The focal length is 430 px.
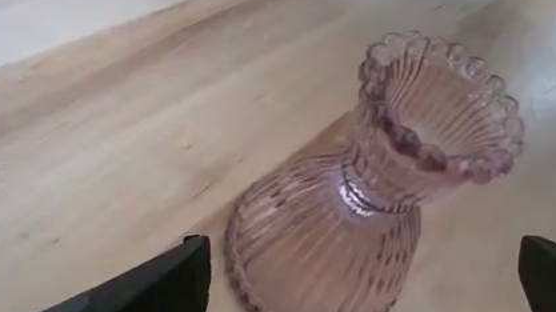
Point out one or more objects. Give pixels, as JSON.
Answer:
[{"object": "pink holder", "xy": [368, 194]}]

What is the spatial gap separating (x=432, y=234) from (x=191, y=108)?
0.403 ft

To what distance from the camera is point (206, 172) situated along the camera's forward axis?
0.588ft

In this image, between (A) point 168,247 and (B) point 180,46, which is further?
(B) point 180,46

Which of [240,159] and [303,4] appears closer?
[240,159]

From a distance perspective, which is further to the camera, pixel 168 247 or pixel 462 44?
pixel 462 44

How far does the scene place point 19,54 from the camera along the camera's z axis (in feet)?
0.610

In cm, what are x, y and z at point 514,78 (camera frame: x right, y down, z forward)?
(16.2, -5.4, 28.2)

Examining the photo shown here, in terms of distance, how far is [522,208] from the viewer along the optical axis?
218 millimetres

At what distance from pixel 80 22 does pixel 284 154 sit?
0.346ft

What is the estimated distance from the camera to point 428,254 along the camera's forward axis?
0.187 metres

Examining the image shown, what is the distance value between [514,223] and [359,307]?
0.108 metres

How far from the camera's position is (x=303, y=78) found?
223mm

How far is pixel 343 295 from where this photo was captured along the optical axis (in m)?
0.161

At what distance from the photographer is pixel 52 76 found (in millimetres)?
184

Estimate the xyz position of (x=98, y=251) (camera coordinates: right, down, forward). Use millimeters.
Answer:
(-60, 32, 152)

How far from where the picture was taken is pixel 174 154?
0.180 meters

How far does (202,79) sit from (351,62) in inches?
3.34
